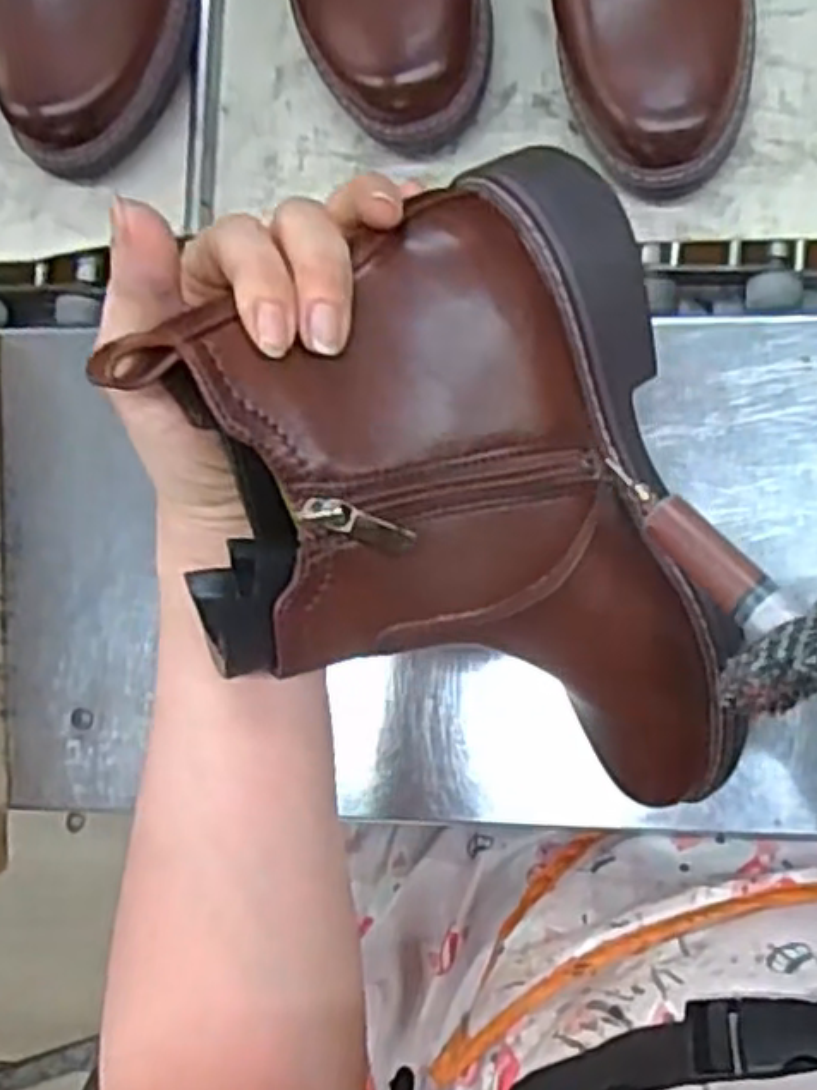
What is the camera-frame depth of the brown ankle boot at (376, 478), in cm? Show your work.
Edges: (433, 188), (702, 801)
Real size parallel to the image plane ≈ 23.9 cm
Apparent size = √((702 − 433)² + (801 − 188)²) = 669 px
Focal length ≈ 1080 px
Distance = focal length × real size ÷ apparent size = 1080 × 23.9 ÷ 669 = 38.6 cm
